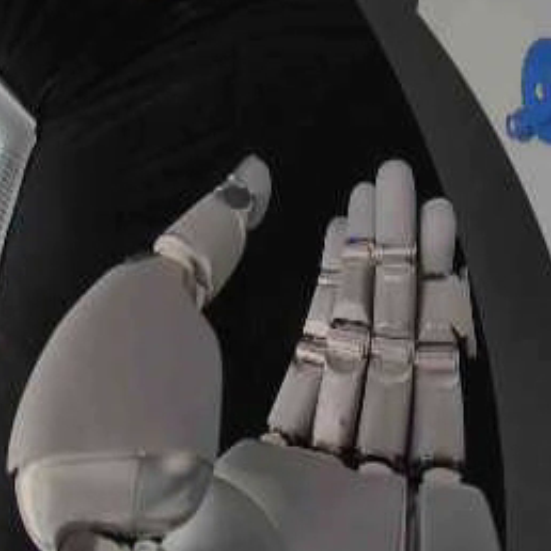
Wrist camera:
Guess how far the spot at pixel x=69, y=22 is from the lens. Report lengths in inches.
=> 37
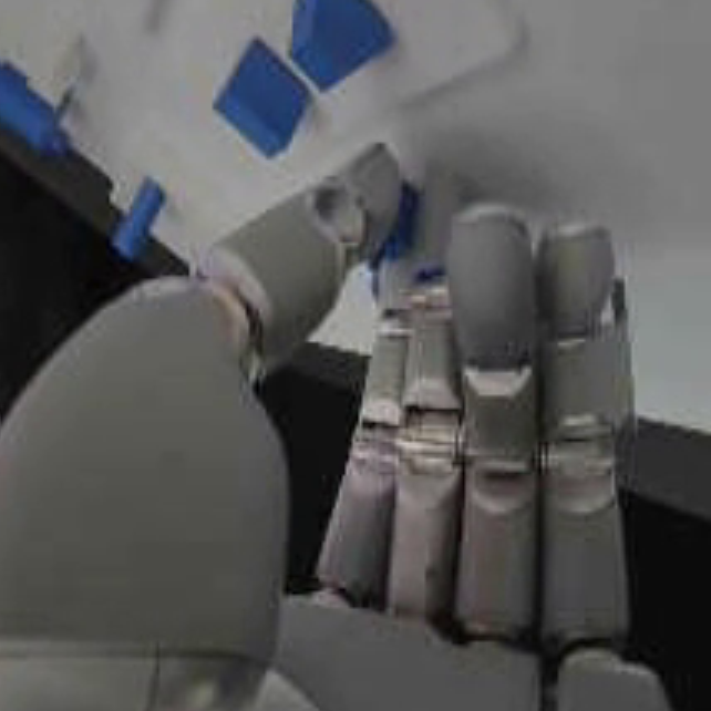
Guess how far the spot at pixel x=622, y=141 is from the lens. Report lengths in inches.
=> 4
